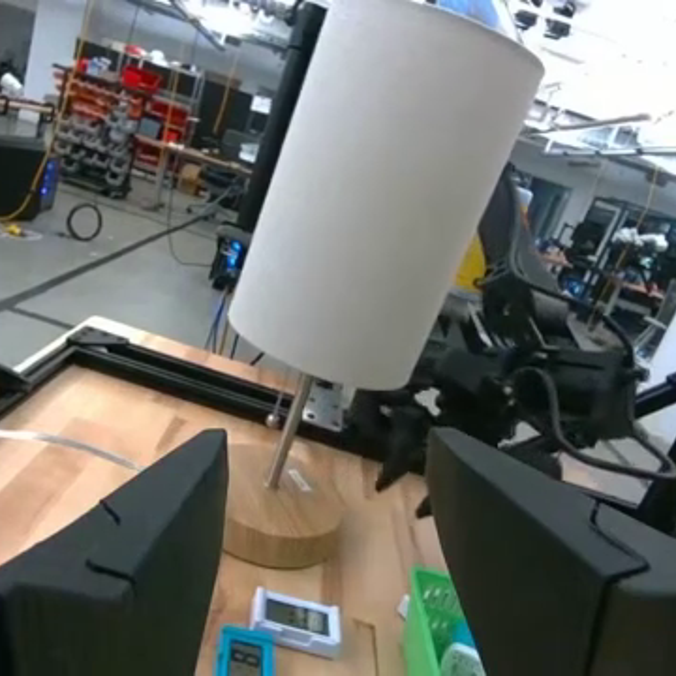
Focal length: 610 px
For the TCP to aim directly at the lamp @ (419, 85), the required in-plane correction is 0.063 metres right and 0.075 metres up.
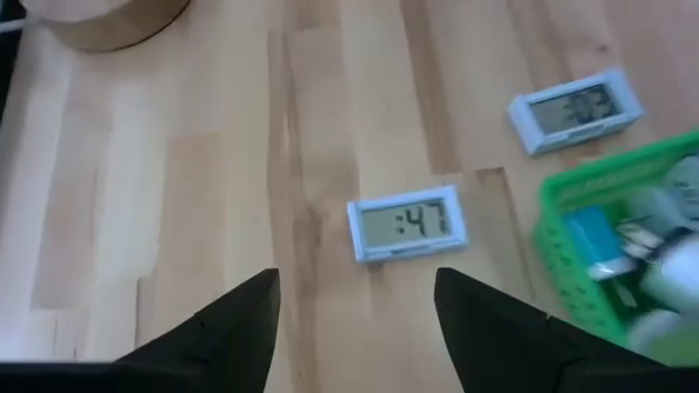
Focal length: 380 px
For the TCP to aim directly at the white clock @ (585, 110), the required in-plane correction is 0.141 metres right and 0.038 metres up.
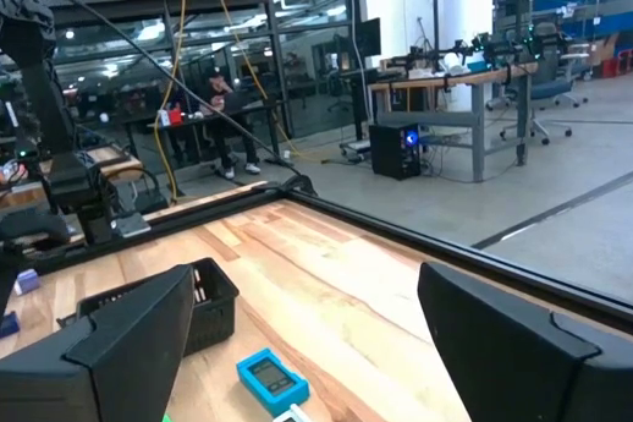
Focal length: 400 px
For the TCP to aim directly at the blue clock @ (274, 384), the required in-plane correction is 0.015 metres left and 0.188 metres down.
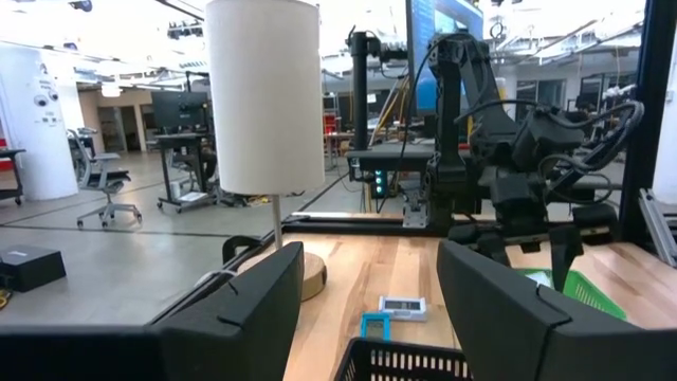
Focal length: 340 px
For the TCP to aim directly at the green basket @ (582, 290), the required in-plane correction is 0.284 metres right and 0.197 metres down.
